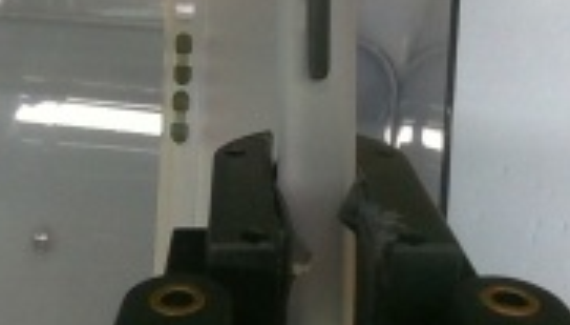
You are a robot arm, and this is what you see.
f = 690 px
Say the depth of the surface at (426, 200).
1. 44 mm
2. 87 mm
2
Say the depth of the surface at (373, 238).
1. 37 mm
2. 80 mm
2
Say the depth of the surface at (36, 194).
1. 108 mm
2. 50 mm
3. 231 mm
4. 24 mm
3
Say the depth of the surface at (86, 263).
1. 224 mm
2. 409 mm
1
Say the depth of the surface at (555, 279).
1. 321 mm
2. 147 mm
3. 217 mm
3
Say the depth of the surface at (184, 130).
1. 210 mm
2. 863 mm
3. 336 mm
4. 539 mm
1
